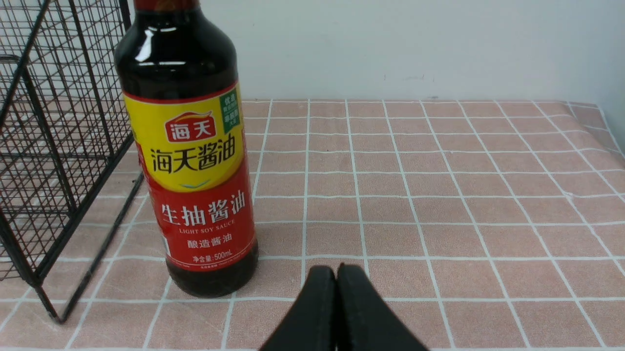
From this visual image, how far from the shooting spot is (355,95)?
23.75 inches

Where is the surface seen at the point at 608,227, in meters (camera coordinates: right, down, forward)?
(0.249, 0.038, 0.387)

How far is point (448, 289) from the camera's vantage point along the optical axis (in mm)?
326

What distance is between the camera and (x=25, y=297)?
314 mm

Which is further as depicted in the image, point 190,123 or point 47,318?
point 47,318

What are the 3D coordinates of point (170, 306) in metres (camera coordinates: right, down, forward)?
(-0.106, 0.086, 0.310)

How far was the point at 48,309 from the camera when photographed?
0.288m

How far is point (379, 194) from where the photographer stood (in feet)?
1.387

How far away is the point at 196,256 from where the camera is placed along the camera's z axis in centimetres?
28.4

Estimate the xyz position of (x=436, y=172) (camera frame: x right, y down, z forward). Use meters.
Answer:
(0.118, -0.011, 0.455)

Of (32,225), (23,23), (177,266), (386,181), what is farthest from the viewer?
(23,23)

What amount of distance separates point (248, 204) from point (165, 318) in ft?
0.320

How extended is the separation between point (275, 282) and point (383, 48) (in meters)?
0.357

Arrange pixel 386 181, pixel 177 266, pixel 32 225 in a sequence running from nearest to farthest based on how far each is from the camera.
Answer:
pixel 177 266 < pixel 32 225 < pixel 386 181

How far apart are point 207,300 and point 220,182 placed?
0.105 metres

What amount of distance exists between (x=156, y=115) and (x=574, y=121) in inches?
20.55

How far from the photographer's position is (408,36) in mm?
553

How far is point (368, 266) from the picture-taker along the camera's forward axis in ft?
1.130

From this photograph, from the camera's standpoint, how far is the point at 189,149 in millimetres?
233

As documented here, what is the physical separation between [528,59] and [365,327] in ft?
1.910

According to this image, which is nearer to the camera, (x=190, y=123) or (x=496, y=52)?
(x=190, y=123)

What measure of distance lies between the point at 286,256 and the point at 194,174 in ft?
0.435

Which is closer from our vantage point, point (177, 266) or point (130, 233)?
point (177, 266)
